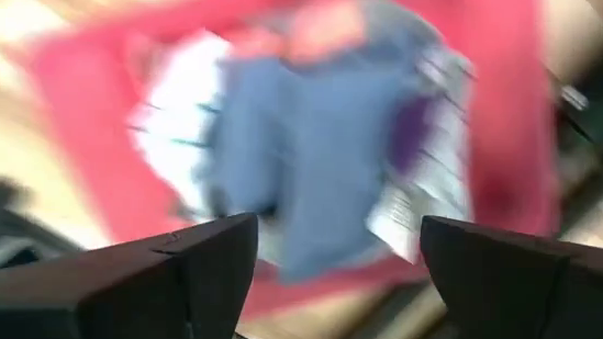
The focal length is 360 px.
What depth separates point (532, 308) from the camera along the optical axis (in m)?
0.065

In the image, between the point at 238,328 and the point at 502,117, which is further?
the point at 238,328

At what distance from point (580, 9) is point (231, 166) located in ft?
0.819

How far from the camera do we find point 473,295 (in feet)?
0.272

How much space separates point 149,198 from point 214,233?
0.199 metres

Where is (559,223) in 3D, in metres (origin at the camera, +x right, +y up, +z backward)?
(0.196, -0.041, -0.266)

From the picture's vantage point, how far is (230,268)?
0.085m

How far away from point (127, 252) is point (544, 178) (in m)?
0.224

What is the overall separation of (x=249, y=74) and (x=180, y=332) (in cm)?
13.5

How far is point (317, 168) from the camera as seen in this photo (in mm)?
177

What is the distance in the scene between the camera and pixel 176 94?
0.187 metres

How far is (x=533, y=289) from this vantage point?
0.065 meters

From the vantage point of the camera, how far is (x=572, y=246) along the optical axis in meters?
0.067

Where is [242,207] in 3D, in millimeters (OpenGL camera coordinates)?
(-31, -20, -184)

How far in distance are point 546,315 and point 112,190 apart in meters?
0.227

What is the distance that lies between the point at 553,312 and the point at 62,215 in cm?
30.8

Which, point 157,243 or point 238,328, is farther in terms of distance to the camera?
point 238,328

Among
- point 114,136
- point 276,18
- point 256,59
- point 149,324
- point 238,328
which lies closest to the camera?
point 149,324

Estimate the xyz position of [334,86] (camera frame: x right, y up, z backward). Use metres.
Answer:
(0.016, 0.040, -0.171)

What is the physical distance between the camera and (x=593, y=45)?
0.239 meters

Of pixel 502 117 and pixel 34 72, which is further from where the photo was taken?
pixel 502 117

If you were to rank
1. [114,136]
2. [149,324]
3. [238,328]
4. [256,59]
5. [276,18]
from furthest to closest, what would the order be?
[238,328] > [114,136] > [276,18] > [256,59] > [149,324]

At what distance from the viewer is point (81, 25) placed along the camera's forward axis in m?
0.227
